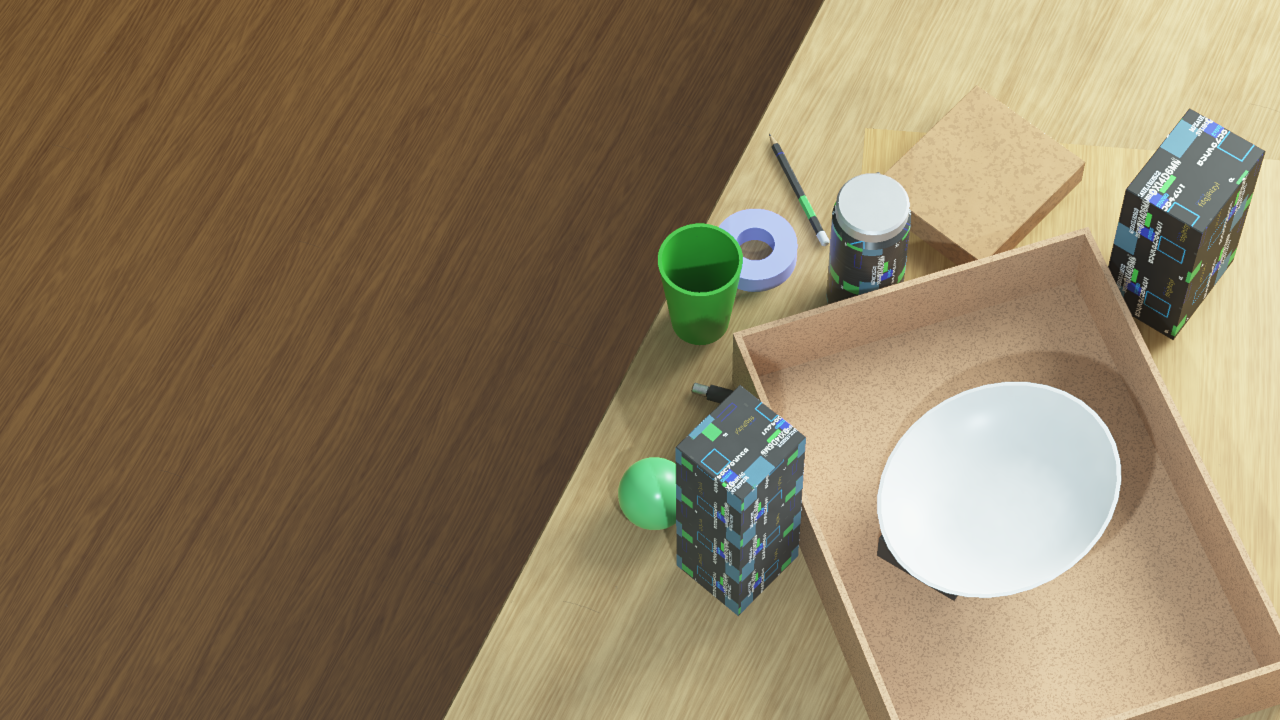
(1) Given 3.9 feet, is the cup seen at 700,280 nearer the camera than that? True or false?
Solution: false
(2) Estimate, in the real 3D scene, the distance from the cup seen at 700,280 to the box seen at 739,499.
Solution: 1.1 feet
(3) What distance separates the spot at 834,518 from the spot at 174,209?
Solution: 4.2 feet
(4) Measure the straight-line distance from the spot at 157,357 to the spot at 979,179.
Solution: 3.8 feet
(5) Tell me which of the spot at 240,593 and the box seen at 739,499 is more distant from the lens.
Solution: the spot at 240,593
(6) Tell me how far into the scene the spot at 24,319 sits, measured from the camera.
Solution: 10.9 feet
